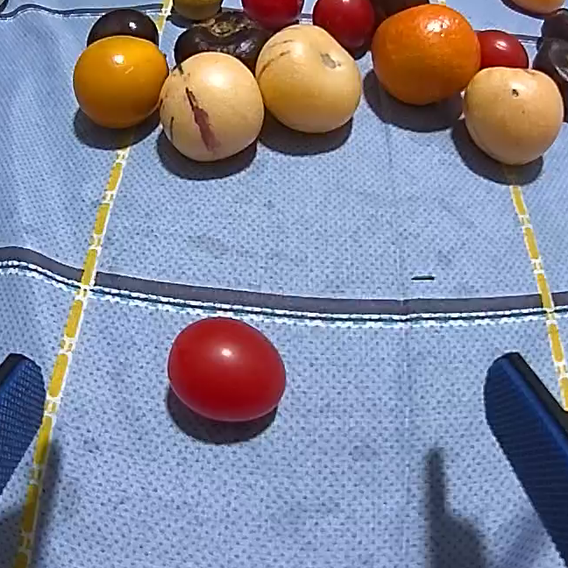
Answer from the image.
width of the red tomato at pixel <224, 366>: 3.0 cm
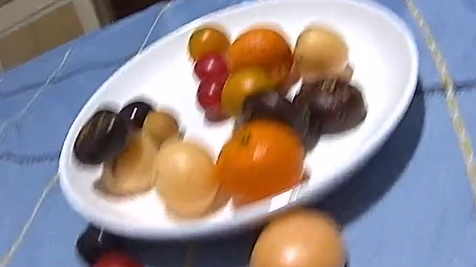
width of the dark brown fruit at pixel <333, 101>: 3.6 cm
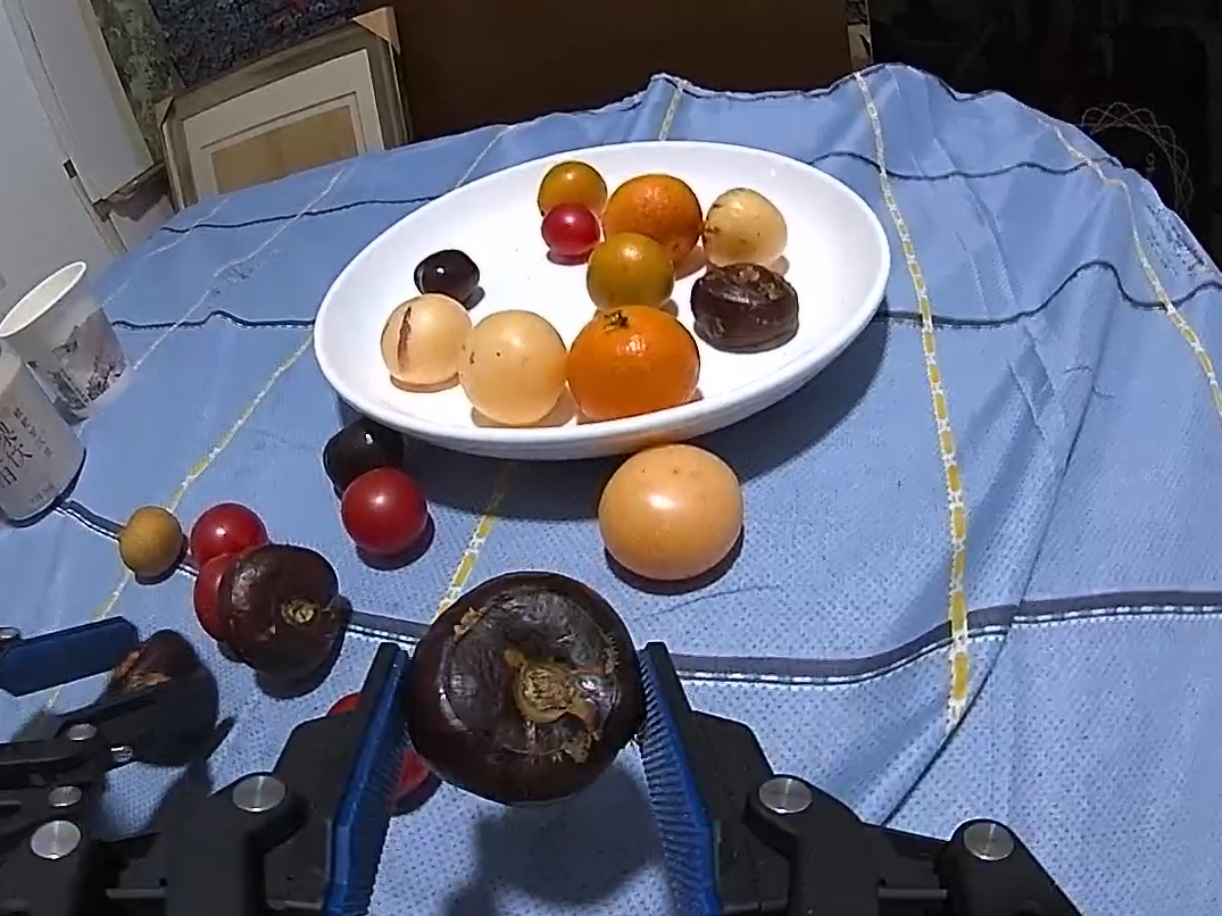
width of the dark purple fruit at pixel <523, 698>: 3.9 cm
